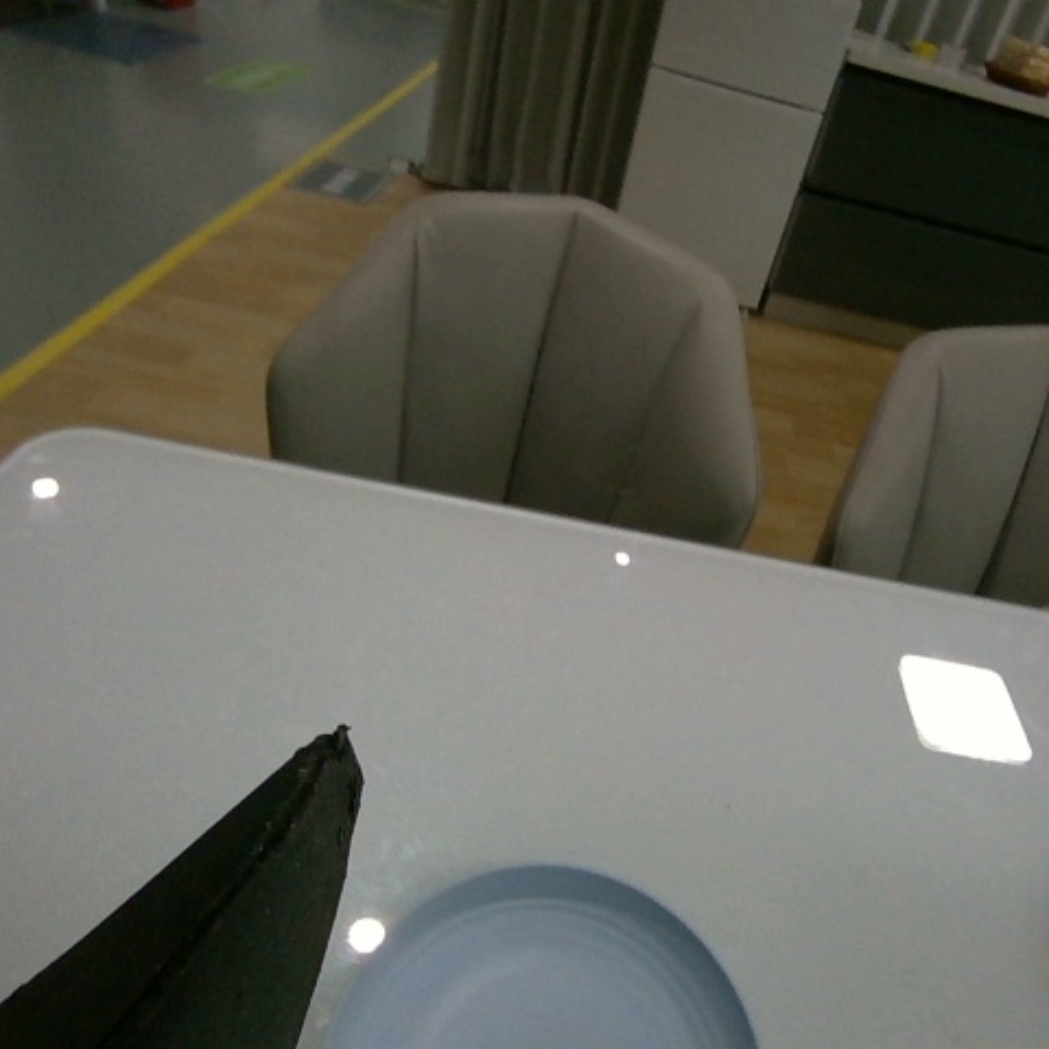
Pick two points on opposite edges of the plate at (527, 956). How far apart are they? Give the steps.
Physical size ≈ 16.5 cm
Edges: (372, 957), (713, 957)
Apparent size = 713 - 372 = 341 px
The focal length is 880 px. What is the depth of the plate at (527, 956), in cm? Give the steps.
Depth = focal length × physical size / apparent size = 880 × 16.5 / 341 = 42.6 cm
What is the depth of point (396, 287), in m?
0.84
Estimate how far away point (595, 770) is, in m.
0.54
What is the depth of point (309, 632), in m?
0.58
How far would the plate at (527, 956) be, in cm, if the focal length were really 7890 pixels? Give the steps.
Depth = focal length × physical size / apparent size = 7890 × 16.5 / 341 = 381.8 cm
